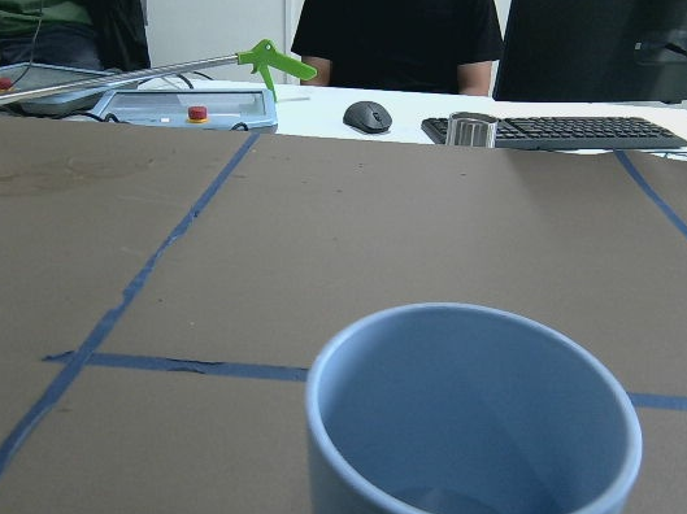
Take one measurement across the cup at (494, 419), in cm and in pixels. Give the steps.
Physical size ≈ 7.8 cm
Endpoints: (307, 419), (638, 419)
Apparent size = 638 − 307 = 331 px
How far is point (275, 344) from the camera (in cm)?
32.8
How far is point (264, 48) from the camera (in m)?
1.15
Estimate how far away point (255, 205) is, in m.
0.50
